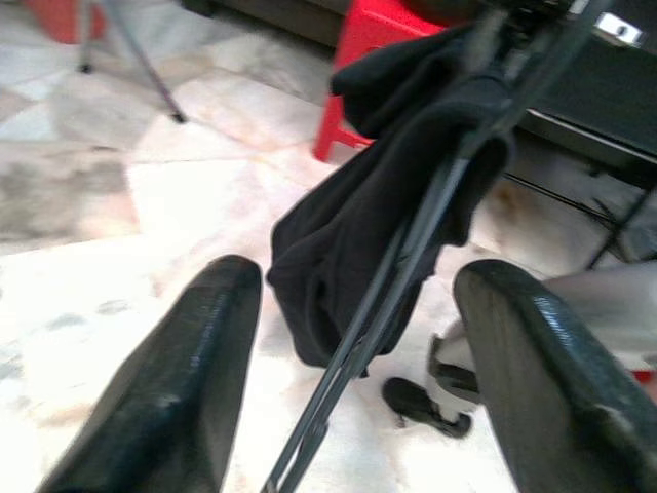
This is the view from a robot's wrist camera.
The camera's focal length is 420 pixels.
depth of pixel <386, 460>
Answer in millimetres. Answer: 795mm
From this vantage point, how far off is pixel <433, 457>? Answer in millimetres. Answer: 807mm
So how far away from us is pixel <134, 156> in this picture? Answer in millimetres. Answer: 1078mm
How far is pixel <137, 169> from me, looking through this camera? Answer in millimetres. Answer: 1058mm
What's the spatial distance between pixel <433, 457> and pixel <134, 156>? Answer in millimetres. Answer: 999mm
Which is farther out, pixel <255, 161> or pixel <490, 292>? Answer: Pixel <255, 161>
Pixel <137, 169> and pixel <306, 158>: distance? Answer in millimetres. Answer: 441mm
